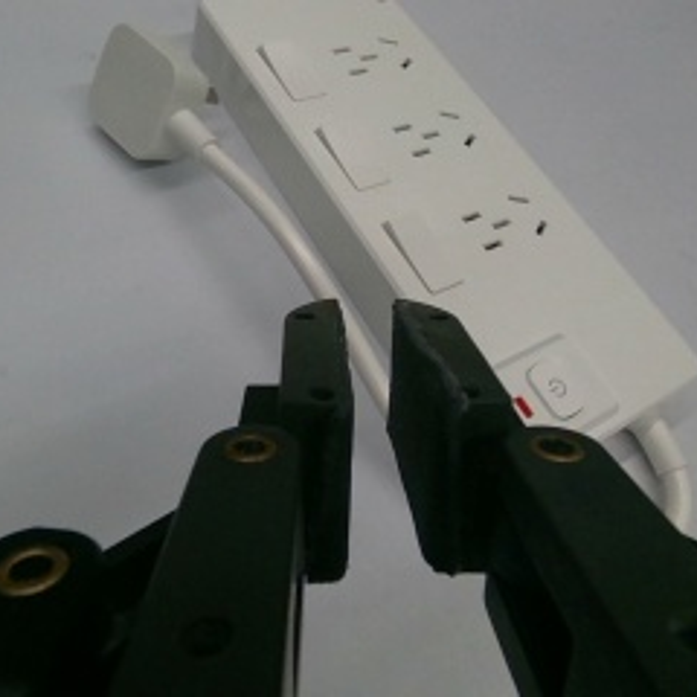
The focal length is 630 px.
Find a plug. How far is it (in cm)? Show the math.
Pixel: (149, 82)
Edges: (124, 150), (167, 43)
Size in pixels = sqrt((167 - 124)^2 + (150 - 43)^2) = 115 px
True size: about 3.9 cm
Depth = focal length * true size / size in pixels = 630 * 3.9 / 115 = 21.4 cm
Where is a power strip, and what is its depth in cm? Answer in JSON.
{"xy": [439, 222], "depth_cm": 21.1}
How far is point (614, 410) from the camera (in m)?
0.185
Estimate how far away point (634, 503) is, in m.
0.065
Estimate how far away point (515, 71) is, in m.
0.301
